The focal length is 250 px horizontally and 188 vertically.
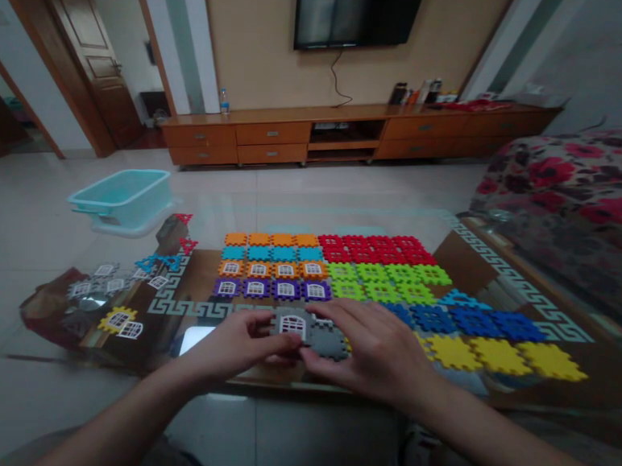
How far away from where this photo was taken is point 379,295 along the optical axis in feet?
1.682

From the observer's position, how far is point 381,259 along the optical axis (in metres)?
0.595

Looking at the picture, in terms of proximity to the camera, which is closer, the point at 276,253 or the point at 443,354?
the point at 443,354

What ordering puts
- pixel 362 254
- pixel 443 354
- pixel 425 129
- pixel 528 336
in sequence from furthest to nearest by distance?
pixel 425 129
pixel 362 254
pixel 528 336
pixel 443 354

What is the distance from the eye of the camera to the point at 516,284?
23.47 inches

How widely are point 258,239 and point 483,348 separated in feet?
1.418

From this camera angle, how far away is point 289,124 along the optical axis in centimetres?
159.2

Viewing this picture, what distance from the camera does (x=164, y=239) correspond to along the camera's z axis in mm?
701

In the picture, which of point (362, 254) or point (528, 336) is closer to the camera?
point (528, 336)

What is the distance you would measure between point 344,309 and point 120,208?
0.550m

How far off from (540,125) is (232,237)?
2171 millimetres

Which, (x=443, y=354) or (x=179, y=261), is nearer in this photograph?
(x=443, y=354)

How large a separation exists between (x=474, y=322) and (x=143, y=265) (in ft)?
2.009

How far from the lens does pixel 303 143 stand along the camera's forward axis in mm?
1711

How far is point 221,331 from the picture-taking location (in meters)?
0.278

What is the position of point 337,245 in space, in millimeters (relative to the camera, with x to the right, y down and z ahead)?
(54, 36, 617)

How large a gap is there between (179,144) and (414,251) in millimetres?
1764

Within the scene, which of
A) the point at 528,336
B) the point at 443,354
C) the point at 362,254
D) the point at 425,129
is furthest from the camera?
the point at 425,129

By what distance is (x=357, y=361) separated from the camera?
0.271 metres

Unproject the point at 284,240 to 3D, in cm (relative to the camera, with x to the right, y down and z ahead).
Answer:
(-6.6, 2.4, 60.8)

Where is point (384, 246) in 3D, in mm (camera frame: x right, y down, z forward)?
(154, 36, 632)

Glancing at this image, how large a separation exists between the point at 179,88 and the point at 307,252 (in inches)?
77.08

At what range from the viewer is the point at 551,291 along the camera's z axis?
74.0 cm
